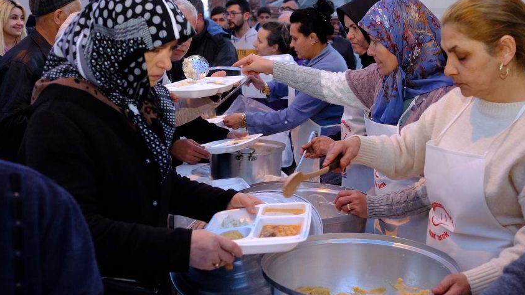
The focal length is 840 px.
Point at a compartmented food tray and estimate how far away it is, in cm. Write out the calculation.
Location: (264, 226)
Edge pixels: (206, 229), (309, 224)
Apparent span = √((309 - 206)² + (229 - 224)²) = 103 px
True span ≈ 25.6 cm
Depth = focal length · true span / apparent span = 840 · 25.6 / 103 = 208.8 cm
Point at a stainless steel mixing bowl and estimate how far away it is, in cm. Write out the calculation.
Location: (347, 274)
Edge pixels: (273, 290), (456, 272)
Apparent span = √((456 - 273)² + (290 - 272)²) = 184 px
True span ≈ 45.4 cm
Depth = focal length · true span / apparent span = 840 · 45.4 / 184 = 207.3 cm
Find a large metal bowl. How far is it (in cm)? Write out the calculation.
Location: (319, 203)
Edge pixels: (253, 184), (364, 225)
Apparent span = √((364 - 253)² + (225 - 184)²) = 118 px
True span ≈ 36.6 cm
Depth = focal length · true span / apparent span = 840 · 36.6 / 118 = 260.5 cm
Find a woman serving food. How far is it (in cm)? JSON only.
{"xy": [482, 146], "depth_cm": 206.8}
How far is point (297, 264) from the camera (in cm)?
208.1
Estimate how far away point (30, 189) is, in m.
1.404
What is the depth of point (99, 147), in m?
1.915
